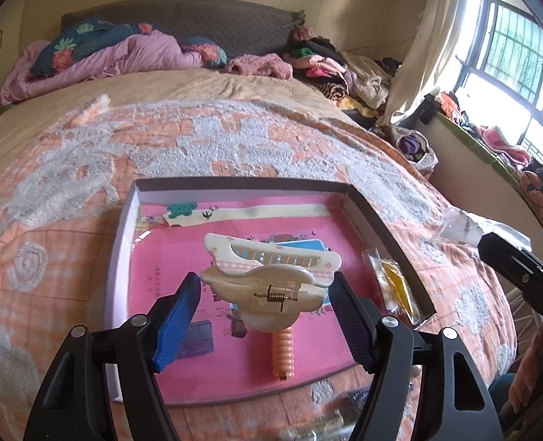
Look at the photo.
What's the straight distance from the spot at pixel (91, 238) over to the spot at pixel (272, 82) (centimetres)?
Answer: Somewhere around 115.7 cm.
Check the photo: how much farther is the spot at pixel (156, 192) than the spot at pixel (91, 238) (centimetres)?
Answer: Looks like 5.5 cm.
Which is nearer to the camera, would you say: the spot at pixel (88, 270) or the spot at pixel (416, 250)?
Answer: It looks like the spot at pixel (88, 270) is nearer.
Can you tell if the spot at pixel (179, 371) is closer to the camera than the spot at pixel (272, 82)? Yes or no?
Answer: Yes.
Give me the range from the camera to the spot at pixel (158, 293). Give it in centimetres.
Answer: It's roughly 17.6 cm from the lens.
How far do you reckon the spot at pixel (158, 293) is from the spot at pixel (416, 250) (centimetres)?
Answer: About 36.1 cm.
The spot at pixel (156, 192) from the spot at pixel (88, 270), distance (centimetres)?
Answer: My estimate is 12.2 cm.
